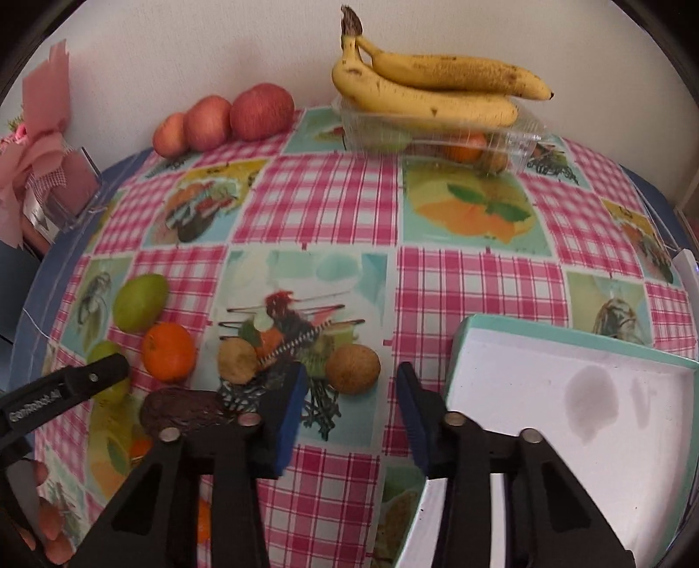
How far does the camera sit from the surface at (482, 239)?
16.2 cm
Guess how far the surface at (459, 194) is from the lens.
18.5 cm
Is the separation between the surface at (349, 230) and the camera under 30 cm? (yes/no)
yes
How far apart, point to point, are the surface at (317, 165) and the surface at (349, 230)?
9.2 cm
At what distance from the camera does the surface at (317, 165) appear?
22.0 cm
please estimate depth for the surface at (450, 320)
14.5 cm
